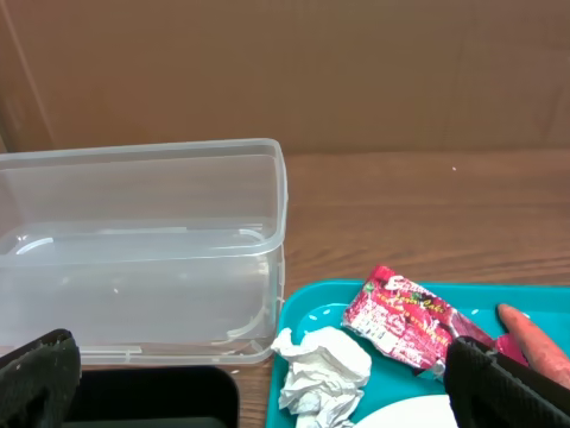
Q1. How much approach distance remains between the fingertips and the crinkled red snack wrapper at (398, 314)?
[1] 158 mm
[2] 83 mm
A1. [1]

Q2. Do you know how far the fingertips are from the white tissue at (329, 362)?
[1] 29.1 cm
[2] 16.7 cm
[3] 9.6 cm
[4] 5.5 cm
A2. [2]

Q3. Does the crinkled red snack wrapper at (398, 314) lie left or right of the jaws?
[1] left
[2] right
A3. [2]

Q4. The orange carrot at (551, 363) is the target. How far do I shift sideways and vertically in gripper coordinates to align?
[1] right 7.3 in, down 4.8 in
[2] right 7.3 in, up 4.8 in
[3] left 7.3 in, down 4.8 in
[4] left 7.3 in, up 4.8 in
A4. [1]

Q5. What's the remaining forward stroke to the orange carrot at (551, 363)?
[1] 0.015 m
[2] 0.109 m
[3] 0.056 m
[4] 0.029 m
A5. [2]

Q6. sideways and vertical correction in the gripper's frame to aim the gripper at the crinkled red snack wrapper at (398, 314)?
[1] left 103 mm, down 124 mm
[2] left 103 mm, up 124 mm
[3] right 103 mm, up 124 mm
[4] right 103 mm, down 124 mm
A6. [4]

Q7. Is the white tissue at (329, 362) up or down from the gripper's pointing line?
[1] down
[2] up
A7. [1]

